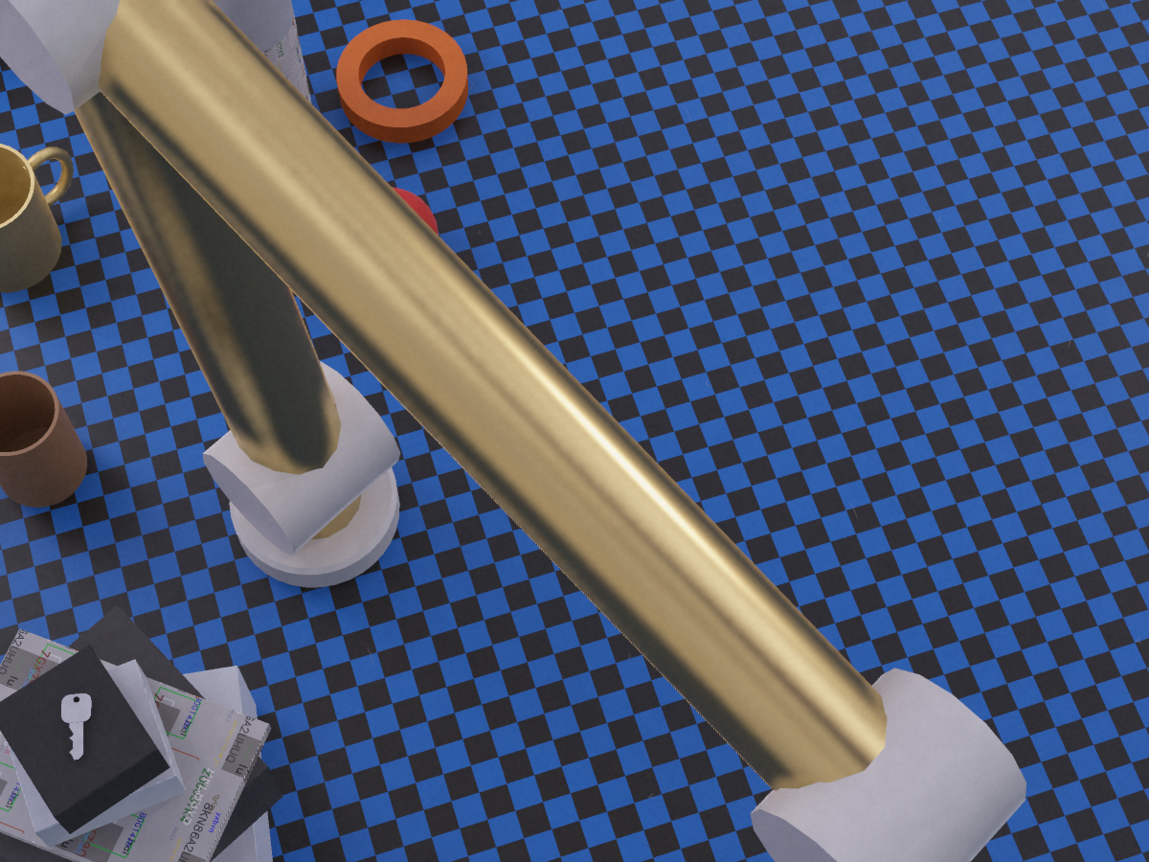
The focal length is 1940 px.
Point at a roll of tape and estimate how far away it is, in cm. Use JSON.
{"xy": [393, 44], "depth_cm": 172.1}
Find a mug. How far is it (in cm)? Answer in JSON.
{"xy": [33, 223], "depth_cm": 157.6}
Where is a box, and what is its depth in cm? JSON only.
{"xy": [106, 741], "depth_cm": 119.0}
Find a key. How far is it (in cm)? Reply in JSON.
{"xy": [77, 719], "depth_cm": 119.3}
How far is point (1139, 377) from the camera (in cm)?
160.1
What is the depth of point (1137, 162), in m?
1.692
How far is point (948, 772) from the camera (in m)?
0.991
